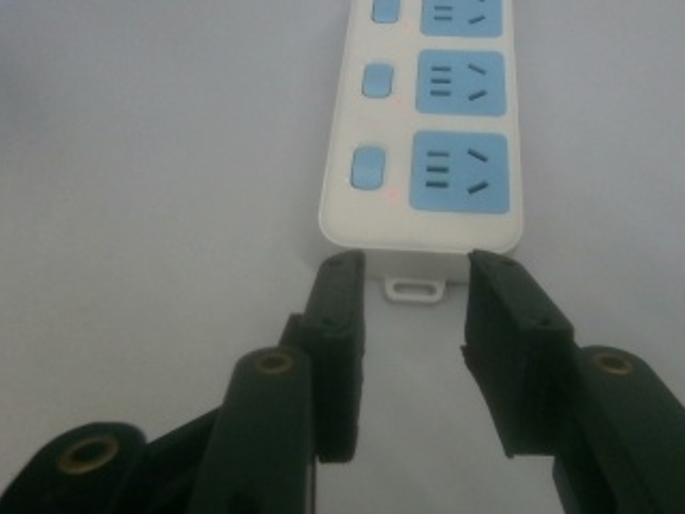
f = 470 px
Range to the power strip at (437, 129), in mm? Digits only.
172

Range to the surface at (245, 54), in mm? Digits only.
236

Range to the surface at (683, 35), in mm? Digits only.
219

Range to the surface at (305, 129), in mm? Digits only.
213

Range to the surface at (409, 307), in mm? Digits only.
175

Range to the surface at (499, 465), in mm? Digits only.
150

